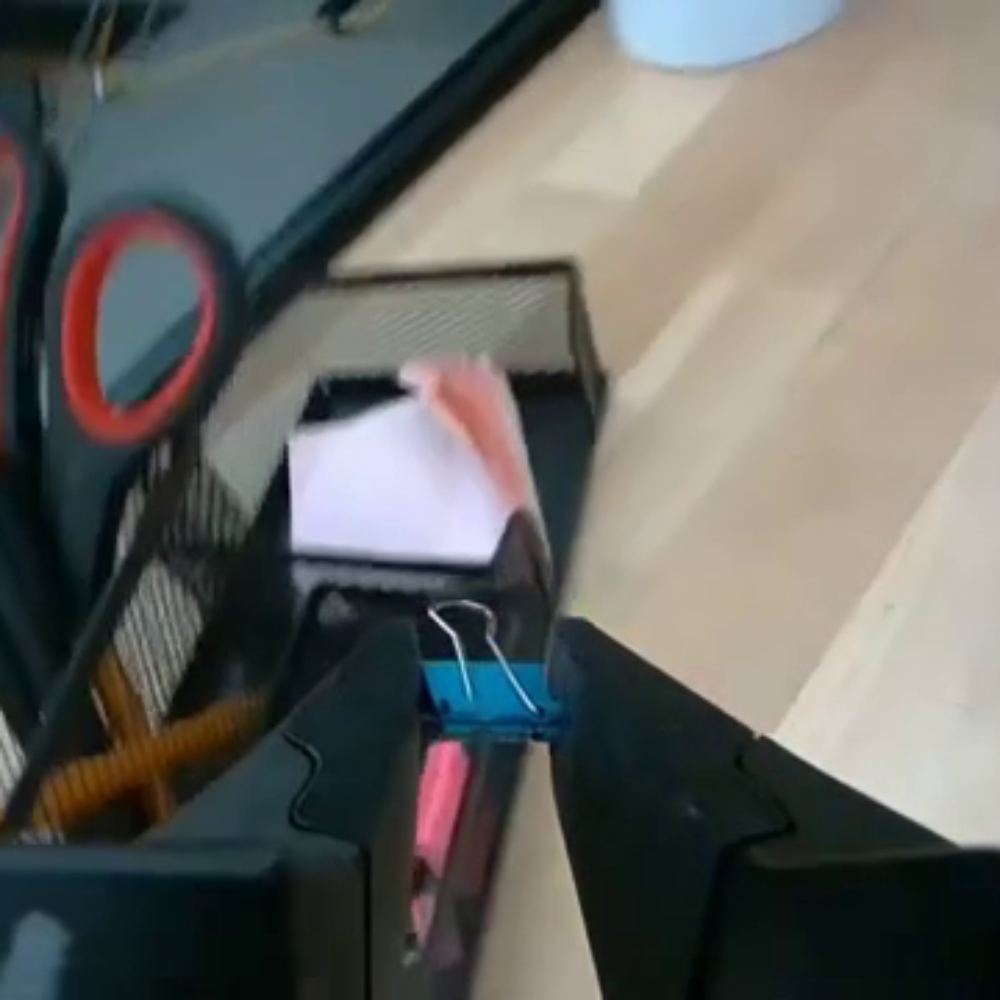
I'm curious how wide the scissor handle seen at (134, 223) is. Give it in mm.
38 millimeters
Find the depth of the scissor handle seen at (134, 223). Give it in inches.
6.7 inches
